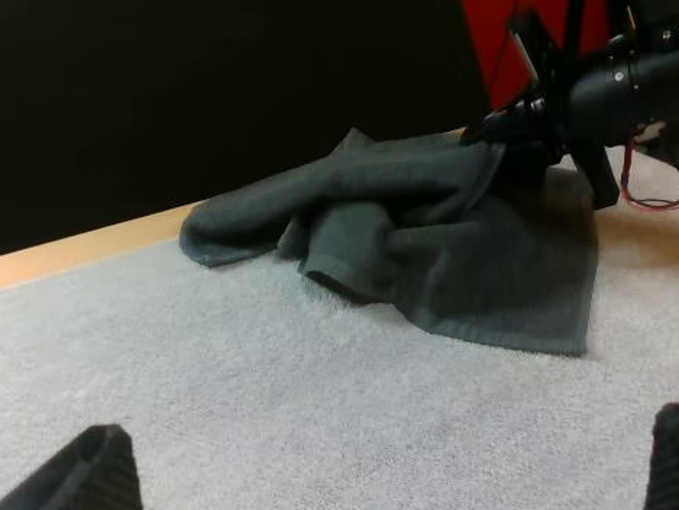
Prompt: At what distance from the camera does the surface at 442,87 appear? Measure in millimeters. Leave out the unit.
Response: 1025

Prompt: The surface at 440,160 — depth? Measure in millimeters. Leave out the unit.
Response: 661

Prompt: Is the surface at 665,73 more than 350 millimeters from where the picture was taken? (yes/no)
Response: yes

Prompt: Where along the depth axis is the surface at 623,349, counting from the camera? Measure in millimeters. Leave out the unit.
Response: 598

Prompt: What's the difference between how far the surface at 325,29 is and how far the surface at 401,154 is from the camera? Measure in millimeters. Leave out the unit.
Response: 270

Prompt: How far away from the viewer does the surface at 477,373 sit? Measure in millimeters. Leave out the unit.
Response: 582

